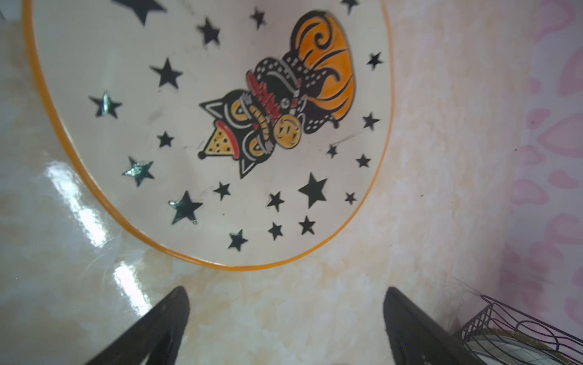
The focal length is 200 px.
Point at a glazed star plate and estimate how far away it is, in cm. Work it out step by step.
Position in the image: (189, 126)
Endpoints: (57, 135), (390, 135)
Size in the image = 390 − 57 = 333 px
Actual size ≈ 21.9 cm
Depth = focal length × actual size ÷ size in the image = 200 × 21.9 ÷ 333 = 13.2 cm
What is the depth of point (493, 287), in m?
0.482
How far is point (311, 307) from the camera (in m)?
0.215
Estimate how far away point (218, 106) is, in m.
0.130
